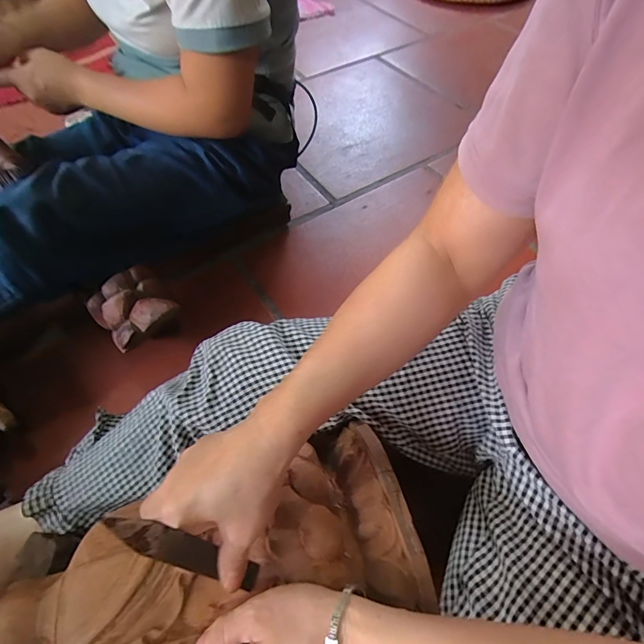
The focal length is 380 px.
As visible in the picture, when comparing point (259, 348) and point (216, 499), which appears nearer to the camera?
point (216, 499)

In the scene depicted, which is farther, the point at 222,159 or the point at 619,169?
the point at 222,159

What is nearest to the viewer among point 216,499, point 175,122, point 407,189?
point 216,499

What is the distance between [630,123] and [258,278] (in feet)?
2.008

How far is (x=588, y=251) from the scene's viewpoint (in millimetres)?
192

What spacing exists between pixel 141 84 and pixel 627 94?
55.4cm

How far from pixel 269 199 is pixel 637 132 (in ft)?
1.904

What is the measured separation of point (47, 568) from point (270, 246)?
0.588 meters

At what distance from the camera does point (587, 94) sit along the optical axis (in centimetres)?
18.1

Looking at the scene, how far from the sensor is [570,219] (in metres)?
0.203

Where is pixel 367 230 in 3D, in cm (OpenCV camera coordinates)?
(9.7, -19.4, 80.8)

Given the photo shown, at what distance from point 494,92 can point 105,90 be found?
1.686 ft

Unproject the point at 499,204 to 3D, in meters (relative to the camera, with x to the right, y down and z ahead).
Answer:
(0.117, -0.077, 0.251)

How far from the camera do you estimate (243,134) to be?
57.6 cm

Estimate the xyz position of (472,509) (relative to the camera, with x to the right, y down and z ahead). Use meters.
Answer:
(0.154, 0.192, 0.391)

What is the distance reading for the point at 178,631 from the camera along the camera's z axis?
285mm

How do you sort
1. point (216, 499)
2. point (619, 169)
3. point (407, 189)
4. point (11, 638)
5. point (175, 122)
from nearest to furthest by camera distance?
point (619, 169)
point (216, 499)
point (11, 638)
point (175, 122)
point (407, 189)

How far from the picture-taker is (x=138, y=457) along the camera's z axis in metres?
0.442

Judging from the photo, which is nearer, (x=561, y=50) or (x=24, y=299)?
(x=561, y=50)

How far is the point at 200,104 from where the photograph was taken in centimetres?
50.5

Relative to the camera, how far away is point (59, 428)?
22.74 inches

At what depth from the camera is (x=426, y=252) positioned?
29.9 cm
